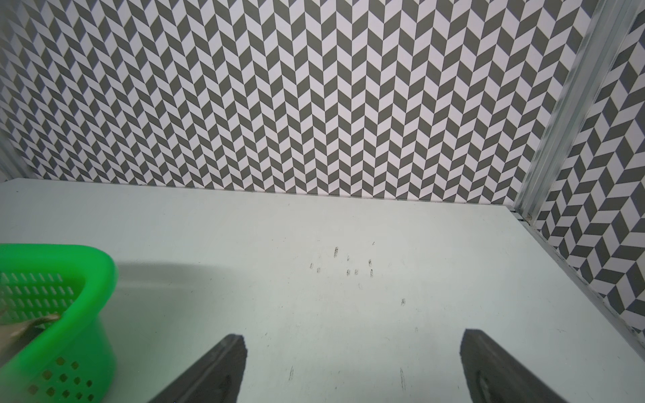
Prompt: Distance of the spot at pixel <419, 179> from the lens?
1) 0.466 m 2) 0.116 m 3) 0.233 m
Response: 1

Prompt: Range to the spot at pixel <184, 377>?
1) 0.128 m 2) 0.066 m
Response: 2

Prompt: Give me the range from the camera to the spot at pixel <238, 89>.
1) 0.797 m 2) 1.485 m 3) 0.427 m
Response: 3

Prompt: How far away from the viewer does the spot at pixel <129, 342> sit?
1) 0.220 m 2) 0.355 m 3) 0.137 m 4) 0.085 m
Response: 1

